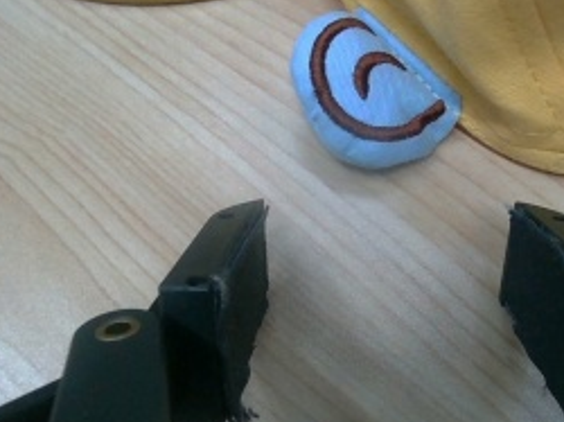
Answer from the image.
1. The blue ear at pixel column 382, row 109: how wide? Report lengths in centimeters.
~4.3 cm
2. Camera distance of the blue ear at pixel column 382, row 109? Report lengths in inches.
~4.6 in
